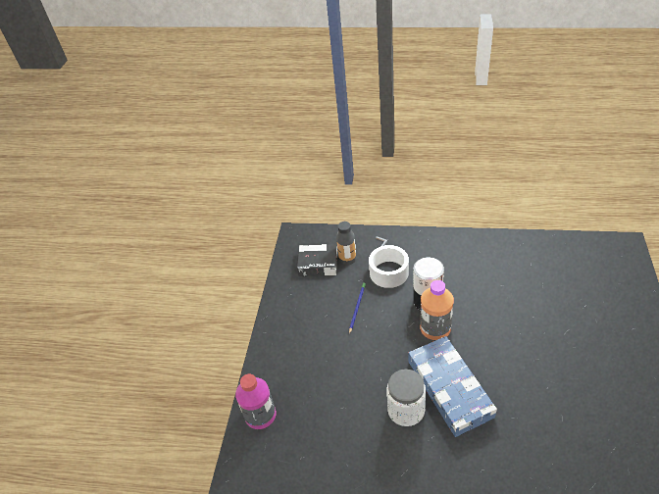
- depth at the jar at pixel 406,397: 1.10 metres
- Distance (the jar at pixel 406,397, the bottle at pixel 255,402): 0.28 metres
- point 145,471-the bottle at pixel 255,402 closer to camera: The bottle at pixel 255,402
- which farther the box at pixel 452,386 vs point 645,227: Point 645,227
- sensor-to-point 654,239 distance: 2.47 metres
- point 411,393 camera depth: 1.10 metres
